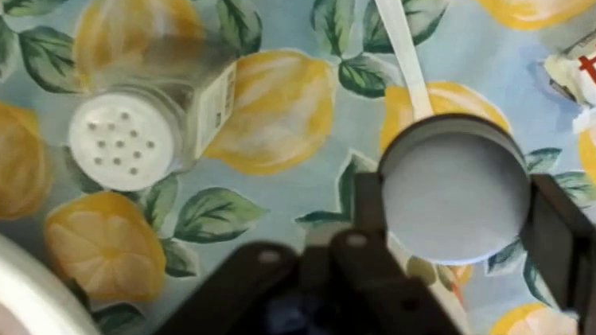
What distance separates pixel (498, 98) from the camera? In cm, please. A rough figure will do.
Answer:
31
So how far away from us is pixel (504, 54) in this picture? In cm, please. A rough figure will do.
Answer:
30
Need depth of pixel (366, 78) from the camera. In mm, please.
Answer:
310
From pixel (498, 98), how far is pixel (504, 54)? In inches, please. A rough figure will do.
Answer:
1
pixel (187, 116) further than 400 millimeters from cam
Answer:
No
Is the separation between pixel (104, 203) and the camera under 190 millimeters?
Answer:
No
